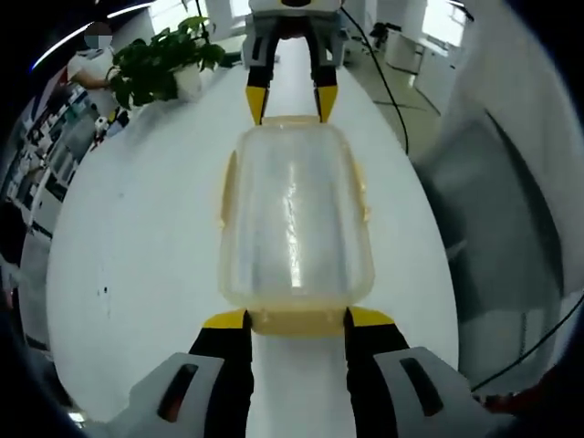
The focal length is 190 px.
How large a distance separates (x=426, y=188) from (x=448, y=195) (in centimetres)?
4.8

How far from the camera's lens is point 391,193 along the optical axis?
0.275m

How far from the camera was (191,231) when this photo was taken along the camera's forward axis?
0.257 m

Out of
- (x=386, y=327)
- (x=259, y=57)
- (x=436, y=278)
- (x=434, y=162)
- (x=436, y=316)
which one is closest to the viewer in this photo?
(x=386, y=327)

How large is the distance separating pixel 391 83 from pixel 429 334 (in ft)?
9.783

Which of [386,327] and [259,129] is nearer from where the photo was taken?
[386,327]

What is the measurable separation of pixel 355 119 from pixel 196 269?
404 mm

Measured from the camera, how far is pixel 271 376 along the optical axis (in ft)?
0.564

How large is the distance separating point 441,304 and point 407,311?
61 millimetres

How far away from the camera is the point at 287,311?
0.366ft

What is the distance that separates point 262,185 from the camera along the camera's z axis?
0.190 meters

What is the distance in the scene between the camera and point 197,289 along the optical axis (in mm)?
220

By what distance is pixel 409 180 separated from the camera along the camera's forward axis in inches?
11.26

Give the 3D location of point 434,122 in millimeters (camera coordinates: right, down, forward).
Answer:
(1558, -1090, 1564)

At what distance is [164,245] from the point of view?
0.247 m

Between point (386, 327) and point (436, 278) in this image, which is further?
point (436, 278)

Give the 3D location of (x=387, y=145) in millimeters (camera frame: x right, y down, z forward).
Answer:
(173, -141, 322)

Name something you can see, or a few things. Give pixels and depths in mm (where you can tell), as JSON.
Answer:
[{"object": "bench", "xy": [136, 255], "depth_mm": 240}, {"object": "container", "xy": [294, 219]}, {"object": "end latch", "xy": [297, 321], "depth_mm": 111}]
